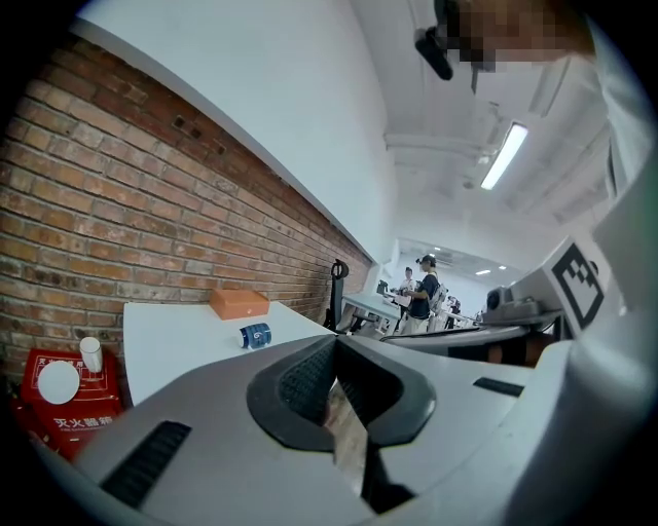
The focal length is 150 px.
camera-nearest of the latter at <254, 335> and the spot at pixel <470, 266>: The latter at <254, 335>
real distance the spot at pixel <470, 266> to the latter at <254, 335>: 6.47 metres
distance from the spot at pixel <435, 184> to the spot at pixel <425, 192>: 0.40 metres
distance to the spot at pixel <425, 192> minus distance to the spot at pixel <194, 303>: 2.30 metres
closer to camera (the spot at pixel <435, 184> vs the spot at pixel <285, 122>): The spot at pixel <285, 122>
